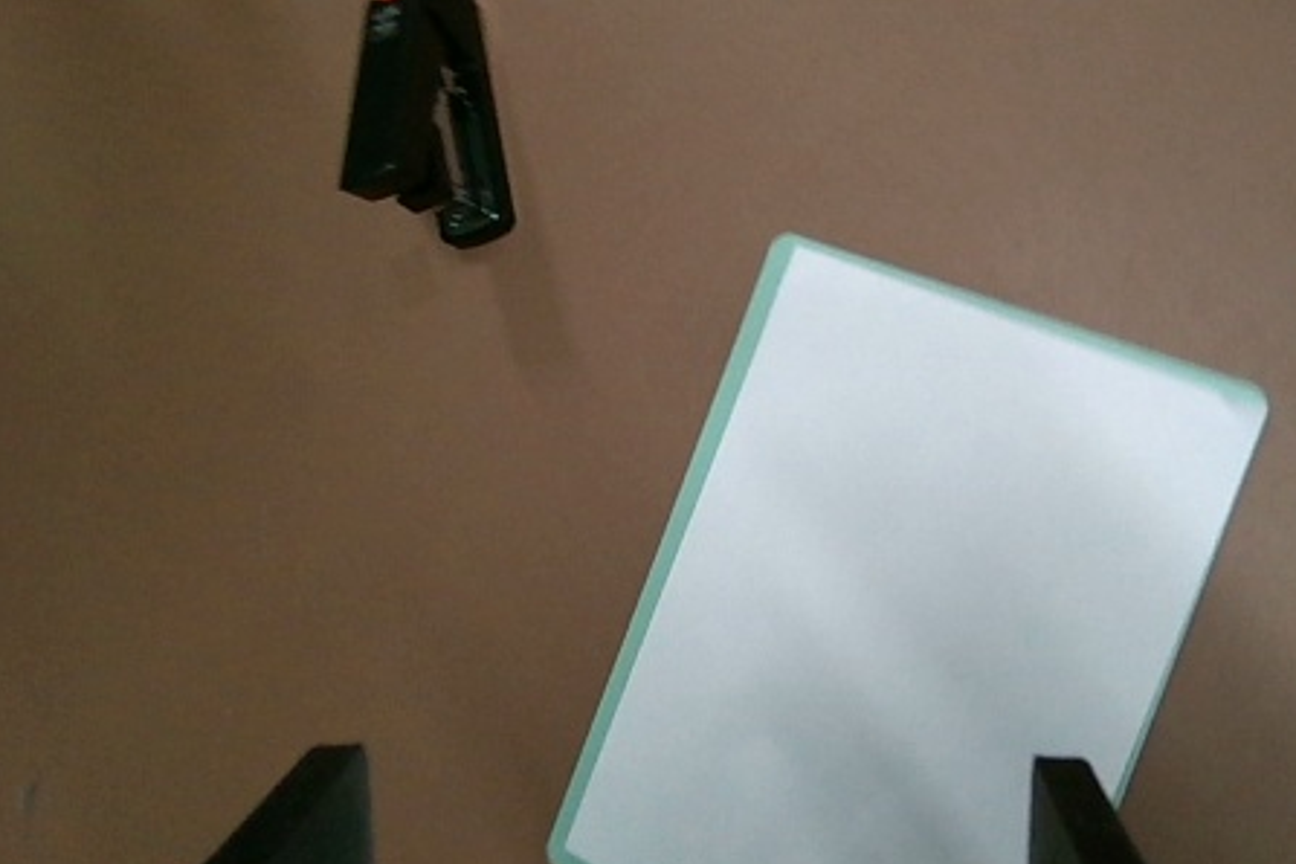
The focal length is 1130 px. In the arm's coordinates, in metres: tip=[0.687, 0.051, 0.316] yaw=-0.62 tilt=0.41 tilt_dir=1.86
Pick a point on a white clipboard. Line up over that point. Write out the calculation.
White clipboard: pixel (946, 526)
Going straight down, the gripper lands at: (1004, 611)
Error right in the image ≈ -0.023 m
Error up in the image ≈ 0.035 m
Image right, in the arm's axes = (cos(yaw), sin(yaw)) = (cos(-0.62), sin(-0.62)) = (0.814, -0.581)
Image up, in the arm's axes = (-sin(yaw), cos(yaw)) = (0.581, 0.814)
Move = error right * image right + error up * image up = -0.023 * (0.814, -0.581) + 0.035 * (0.581, 0.814) = (0.002, 0.042) m
Target = tip + move = (0.687, 0.051) + (0.002, 0.042) = (0.689, 0.093) m
Length of the move = sqrt(0.002^2 + 0.042^2) = 0.042 m
Lined up before the move (within 0.02 m)? 0.042 >= 0.02, so no
